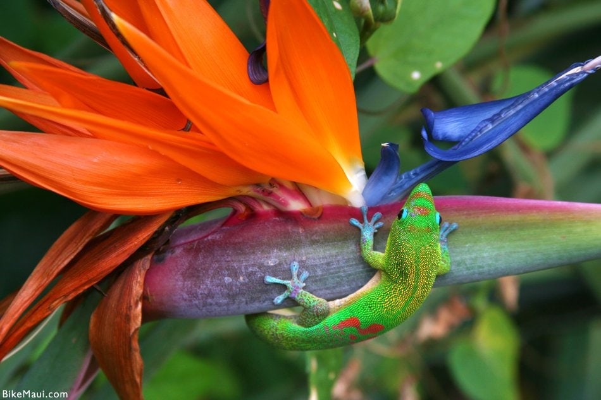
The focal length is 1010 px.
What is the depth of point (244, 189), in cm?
27.6
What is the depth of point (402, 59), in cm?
34.6
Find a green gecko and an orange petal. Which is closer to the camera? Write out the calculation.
Green gecko: at (377, 295), depth ≈ 31.0 cm
Orange petal: at (242, 124), depth ≈ 25.1 cm
Depths: 25.1 < 31.0
Closer: orange petal
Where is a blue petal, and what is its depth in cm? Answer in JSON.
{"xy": [383, 175], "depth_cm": 28.0}
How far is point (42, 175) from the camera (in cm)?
25.2
